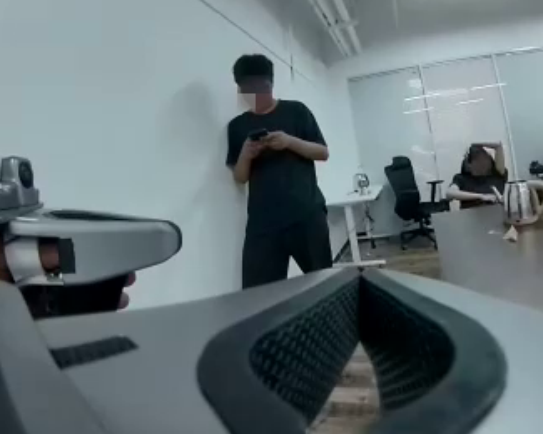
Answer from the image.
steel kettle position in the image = 520,201
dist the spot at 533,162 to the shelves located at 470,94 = Not visible.
